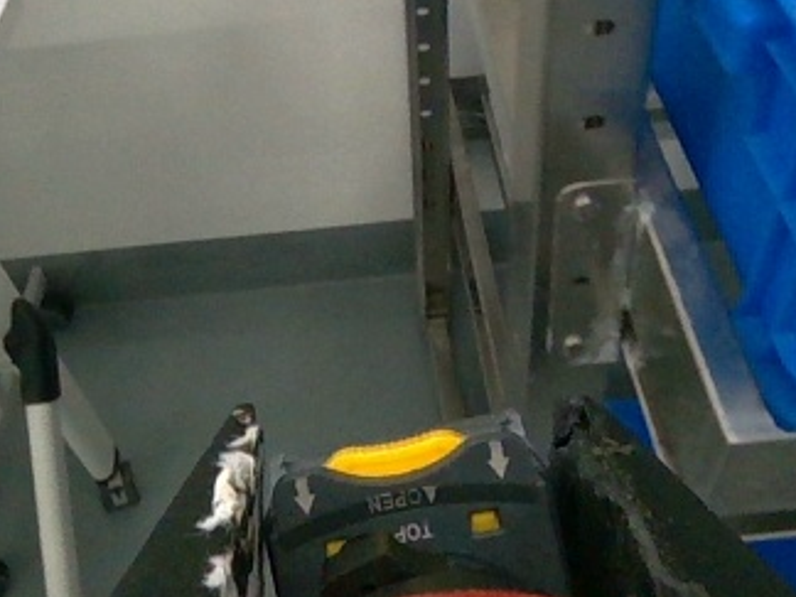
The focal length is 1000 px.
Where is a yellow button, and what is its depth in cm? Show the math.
Position in the image: (411, 455)
Edge pixels: (334, 470), (463, 443)
Span in pixels = sqrt((463 - 334)**2 + (470 - 443)**2) = 132 px
True span ~ 1.3 cm
Depth = focal length * true span / span in pixels = 1000 * 1.3 / 132 = 9.8 cm
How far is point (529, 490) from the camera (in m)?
0.090
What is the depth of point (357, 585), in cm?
8.3
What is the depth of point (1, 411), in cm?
134.6
